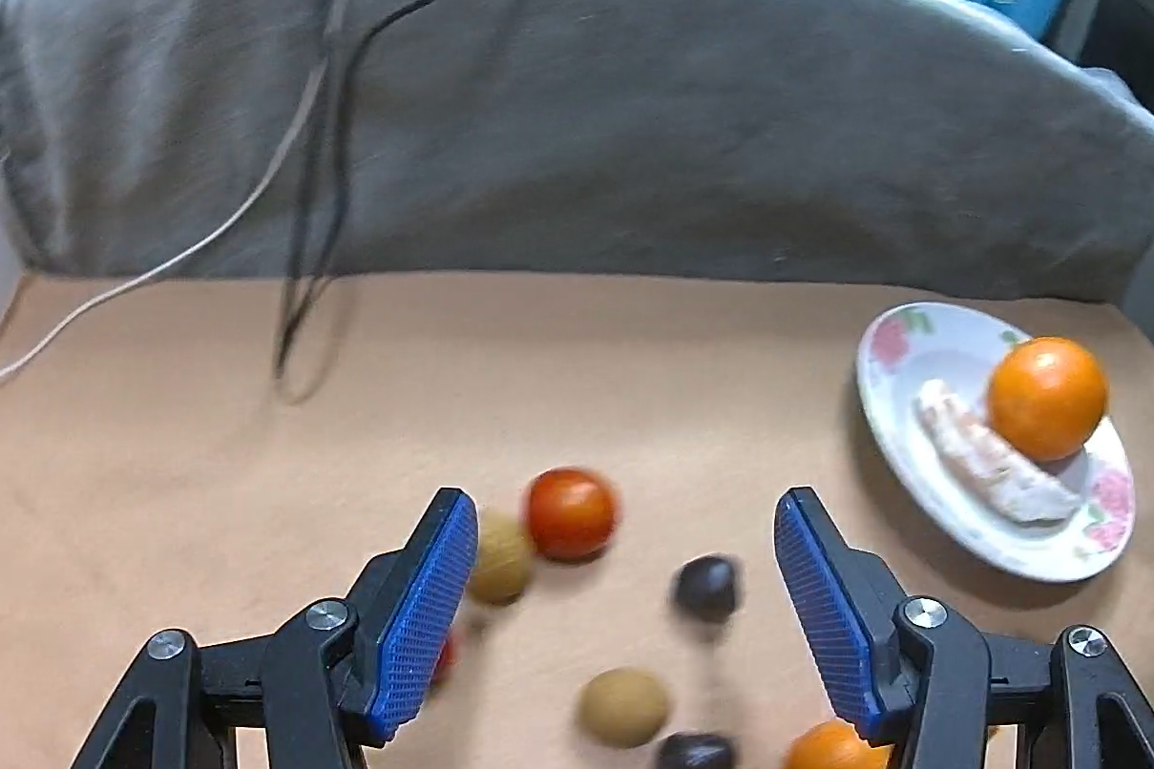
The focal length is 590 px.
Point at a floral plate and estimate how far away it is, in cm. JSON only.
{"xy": [915, 342], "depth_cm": 29.3}
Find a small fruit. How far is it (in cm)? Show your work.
Position in the image: (571, 506)
Opposite edges: (524, 513), (617, 513)
Size in pixels = 617 − 524 = 93 px
True size ≈ 3.1 cm
Distance from the camera = focal length × true size ÷ size in pixels = 590 × 3.1 ÷ 93 = 19.7 cm
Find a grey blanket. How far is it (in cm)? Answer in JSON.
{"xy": [666, 88], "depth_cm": 24.7}
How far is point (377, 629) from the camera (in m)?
0.073
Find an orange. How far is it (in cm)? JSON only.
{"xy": [1048, 394], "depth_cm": 23.3}
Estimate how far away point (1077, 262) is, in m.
0.372
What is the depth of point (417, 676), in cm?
7.6
